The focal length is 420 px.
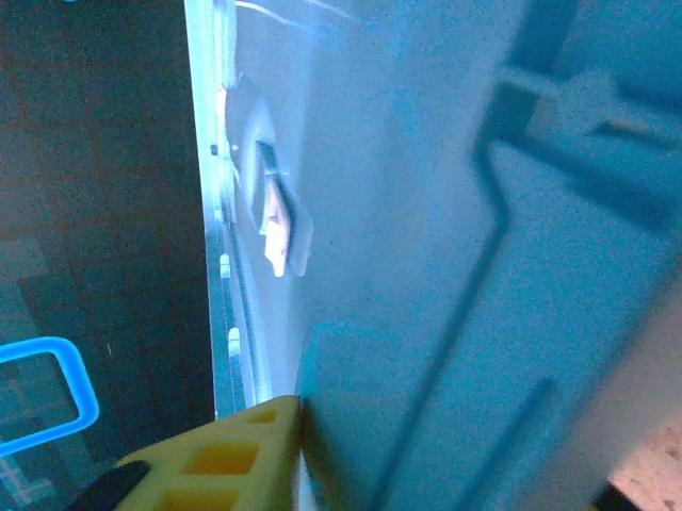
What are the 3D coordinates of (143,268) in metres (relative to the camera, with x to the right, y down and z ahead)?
(-0.172, 0.008, 0.359)

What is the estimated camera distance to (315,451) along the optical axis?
0.08 meters

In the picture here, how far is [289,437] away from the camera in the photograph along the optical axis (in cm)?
7.0

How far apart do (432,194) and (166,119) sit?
30.0 cm

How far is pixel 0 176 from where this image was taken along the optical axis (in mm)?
274

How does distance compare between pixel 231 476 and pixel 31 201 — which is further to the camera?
pixel 31 201

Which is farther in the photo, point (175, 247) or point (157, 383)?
point (157, 383)

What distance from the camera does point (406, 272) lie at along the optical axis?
62 mm

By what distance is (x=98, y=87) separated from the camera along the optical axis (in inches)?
10.76

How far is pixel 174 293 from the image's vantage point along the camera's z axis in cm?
38.7

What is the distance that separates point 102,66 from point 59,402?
1.021 ft

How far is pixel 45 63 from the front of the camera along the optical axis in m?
0.25

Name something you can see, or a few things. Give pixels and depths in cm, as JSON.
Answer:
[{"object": "lid", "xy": [447, 266], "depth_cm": 5.3}]

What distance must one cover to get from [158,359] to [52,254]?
0.499 ft

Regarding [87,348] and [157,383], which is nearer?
[87,348]

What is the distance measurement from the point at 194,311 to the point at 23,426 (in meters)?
0.19

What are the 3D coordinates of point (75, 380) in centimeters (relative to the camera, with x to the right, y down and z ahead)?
(-25.0, 11.3, 38.6)

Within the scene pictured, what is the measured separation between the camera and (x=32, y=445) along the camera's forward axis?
1.324ft
